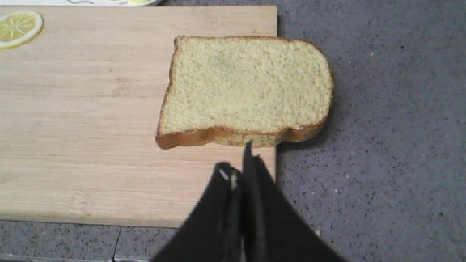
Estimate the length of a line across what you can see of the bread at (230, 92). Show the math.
Real span ~ 13.9 cm
Edge pixels: (166, 92), (332, 92)
Apparent span = 332 - 166 = 166 px
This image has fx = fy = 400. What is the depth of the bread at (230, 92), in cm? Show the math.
Distance = focal length * real span / apparent span = 400 * 13.9 / 166 = 33.5 cm
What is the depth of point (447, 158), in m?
0.318
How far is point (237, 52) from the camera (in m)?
0.363
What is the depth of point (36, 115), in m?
0.351
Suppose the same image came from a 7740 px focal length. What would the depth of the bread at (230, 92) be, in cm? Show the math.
Distance = focal length * real span / apparent span = 7740 * 13.9 / 166 = 648.1 cm
